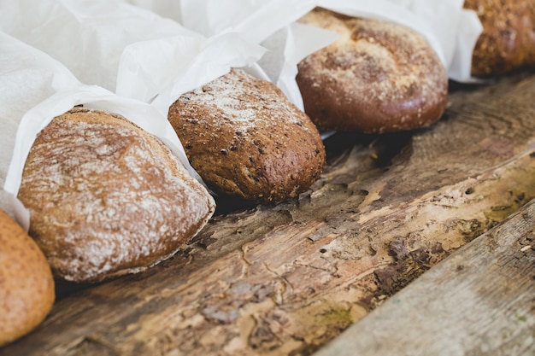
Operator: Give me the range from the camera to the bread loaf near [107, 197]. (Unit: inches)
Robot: 22.4 in from the camera.
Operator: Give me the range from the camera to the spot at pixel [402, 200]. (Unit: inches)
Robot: 26.9 in from the camera.
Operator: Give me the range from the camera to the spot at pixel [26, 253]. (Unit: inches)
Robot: 21.0 in from the camera.
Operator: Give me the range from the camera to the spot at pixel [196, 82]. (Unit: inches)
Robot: 27.4 in from the camera.
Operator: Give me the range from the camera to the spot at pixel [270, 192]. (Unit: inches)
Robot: 26.0 in from the camera.
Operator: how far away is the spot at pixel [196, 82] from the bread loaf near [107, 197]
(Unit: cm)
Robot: Best guess: 16.5 cm.
